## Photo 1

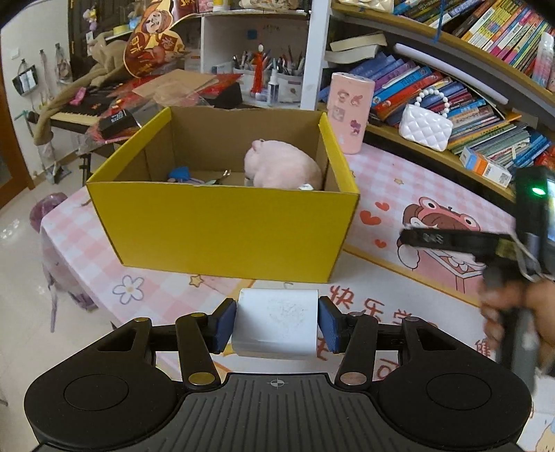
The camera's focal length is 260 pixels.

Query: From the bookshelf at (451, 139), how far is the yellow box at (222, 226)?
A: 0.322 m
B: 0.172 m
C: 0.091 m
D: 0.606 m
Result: D
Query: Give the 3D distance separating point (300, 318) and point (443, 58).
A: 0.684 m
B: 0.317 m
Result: A
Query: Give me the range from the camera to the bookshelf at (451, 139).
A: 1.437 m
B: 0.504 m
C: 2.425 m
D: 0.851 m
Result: B
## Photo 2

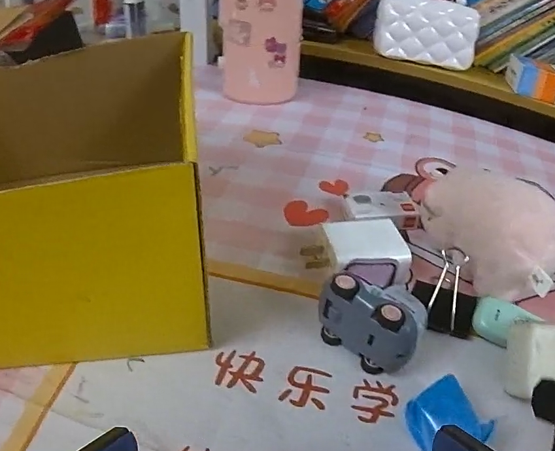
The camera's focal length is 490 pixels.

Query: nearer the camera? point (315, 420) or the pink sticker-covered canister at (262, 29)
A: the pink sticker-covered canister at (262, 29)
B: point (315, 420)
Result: B
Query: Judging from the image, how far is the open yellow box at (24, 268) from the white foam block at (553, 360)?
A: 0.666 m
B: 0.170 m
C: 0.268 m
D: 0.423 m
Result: C
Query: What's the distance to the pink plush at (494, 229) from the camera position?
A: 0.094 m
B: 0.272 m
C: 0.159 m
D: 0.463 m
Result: B
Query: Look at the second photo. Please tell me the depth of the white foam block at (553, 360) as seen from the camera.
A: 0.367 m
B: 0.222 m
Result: B
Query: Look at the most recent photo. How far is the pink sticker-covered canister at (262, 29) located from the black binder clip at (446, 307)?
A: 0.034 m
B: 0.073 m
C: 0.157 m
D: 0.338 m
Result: D
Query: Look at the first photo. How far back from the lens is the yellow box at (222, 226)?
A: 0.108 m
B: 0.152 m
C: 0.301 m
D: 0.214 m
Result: D
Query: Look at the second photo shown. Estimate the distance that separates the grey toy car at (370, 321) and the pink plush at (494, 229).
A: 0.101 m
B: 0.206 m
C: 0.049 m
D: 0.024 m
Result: A
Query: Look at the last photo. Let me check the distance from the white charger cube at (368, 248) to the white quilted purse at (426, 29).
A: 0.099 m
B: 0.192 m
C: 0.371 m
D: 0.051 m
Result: C
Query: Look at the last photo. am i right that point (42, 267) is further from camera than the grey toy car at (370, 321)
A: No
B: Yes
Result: A
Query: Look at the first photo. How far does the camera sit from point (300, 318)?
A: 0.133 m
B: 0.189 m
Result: A
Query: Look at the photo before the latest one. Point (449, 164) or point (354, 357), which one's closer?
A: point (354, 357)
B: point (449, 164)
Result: A
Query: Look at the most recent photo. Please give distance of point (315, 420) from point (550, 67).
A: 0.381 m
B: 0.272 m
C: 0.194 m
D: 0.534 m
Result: D
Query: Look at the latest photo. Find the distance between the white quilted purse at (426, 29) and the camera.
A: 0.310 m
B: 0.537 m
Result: B
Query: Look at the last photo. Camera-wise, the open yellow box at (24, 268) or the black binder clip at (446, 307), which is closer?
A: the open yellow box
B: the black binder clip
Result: A
